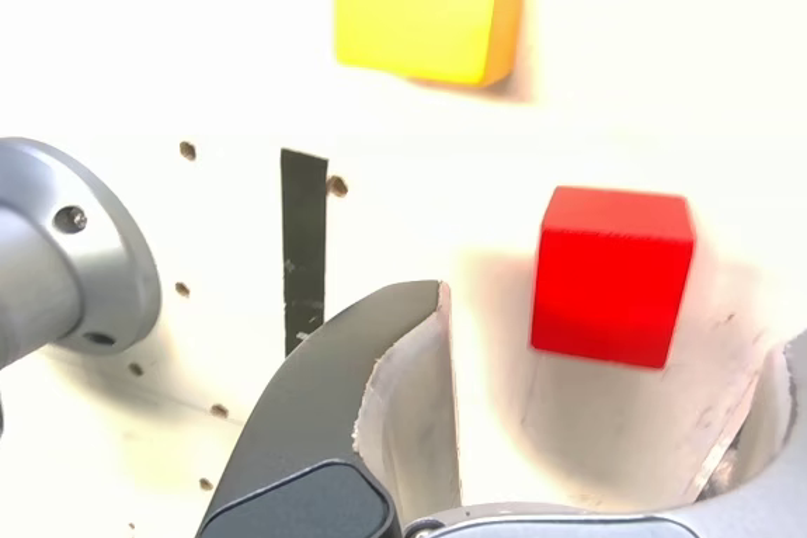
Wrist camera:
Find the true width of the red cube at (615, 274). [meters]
about 0.039 meters
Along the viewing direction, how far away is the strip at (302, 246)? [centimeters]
about 22.0 centimeters
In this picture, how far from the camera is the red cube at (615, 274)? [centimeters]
about 14.8 centimeters
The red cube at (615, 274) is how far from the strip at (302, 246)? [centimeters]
about 12.8 centimeters
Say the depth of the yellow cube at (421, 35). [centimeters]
about 13.1 centimeters
